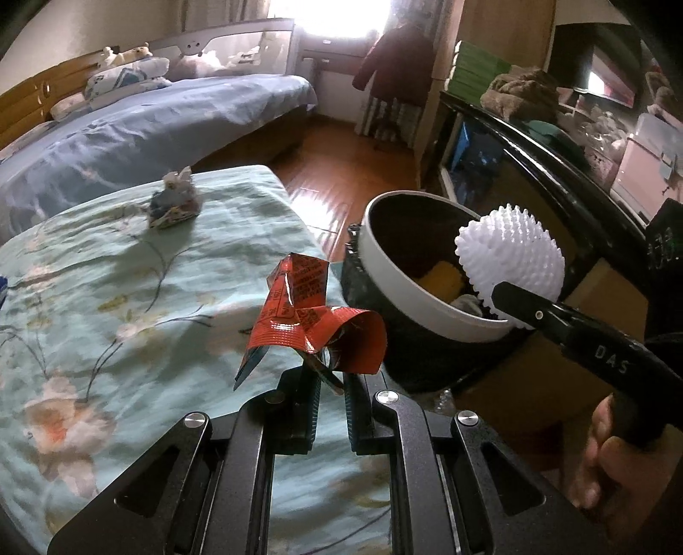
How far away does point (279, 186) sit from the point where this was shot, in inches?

About 12.9 inches

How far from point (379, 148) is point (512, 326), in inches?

About 82.3 inches

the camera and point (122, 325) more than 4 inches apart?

Yes

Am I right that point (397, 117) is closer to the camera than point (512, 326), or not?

No

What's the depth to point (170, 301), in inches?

About 7.4 inches

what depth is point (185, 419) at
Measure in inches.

About 2.5 inches

